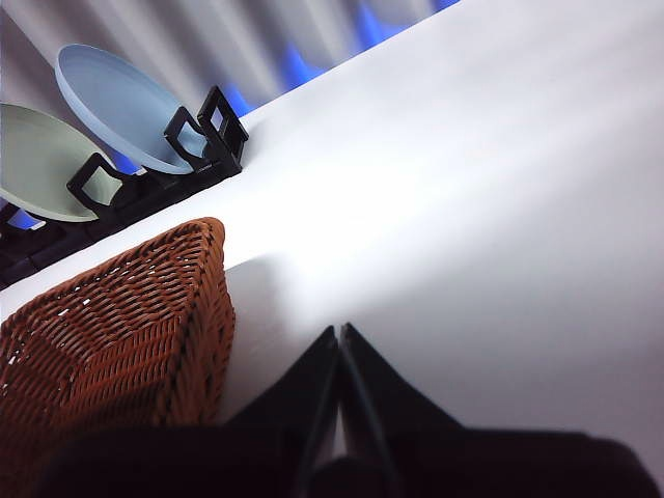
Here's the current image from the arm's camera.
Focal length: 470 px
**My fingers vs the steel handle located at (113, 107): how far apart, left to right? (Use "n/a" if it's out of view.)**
n/a

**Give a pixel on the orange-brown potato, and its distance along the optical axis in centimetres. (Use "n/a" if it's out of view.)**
n/a

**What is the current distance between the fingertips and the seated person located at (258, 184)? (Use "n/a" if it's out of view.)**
n/a

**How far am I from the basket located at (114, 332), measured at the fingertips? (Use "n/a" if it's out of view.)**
Roughly 30.8 cm.

